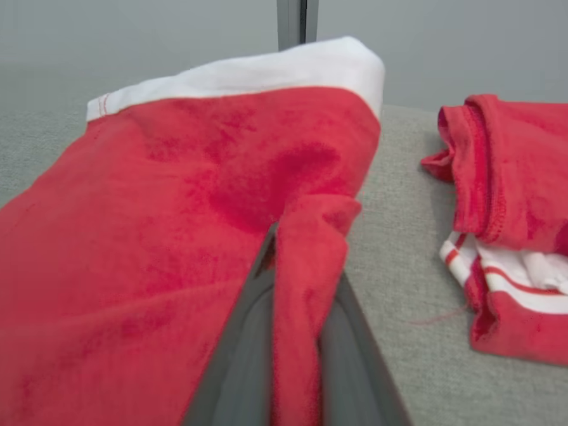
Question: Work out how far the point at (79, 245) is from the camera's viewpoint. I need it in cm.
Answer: 11.7 cm.

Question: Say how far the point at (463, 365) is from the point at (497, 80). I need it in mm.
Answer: 518 mm.

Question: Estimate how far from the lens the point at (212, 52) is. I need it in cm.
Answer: 56.4 cm.

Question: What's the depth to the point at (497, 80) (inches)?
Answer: 18.6 in.

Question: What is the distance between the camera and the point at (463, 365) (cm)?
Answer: 12.3 cm.

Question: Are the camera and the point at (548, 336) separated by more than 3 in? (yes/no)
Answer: Yes.

